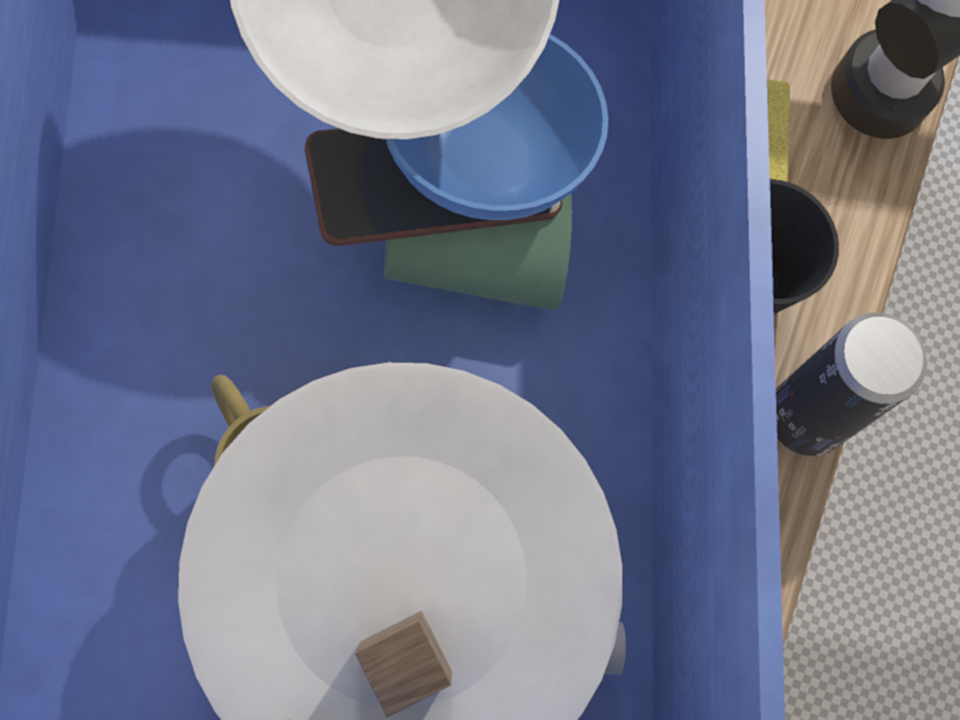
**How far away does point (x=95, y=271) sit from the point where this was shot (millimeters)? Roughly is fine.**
946

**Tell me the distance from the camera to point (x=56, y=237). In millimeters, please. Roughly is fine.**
950

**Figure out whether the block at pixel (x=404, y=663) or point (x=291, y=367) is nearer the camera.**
block at pixel (x=404, y=663)

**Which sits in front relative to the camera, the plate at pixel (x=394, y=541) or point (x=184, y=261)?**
plate at pixel (x=394, y=541)

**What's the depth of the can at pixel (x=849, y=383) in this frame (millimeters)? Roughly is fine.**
846

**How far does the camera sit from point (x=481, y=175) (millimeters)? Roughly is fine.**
880

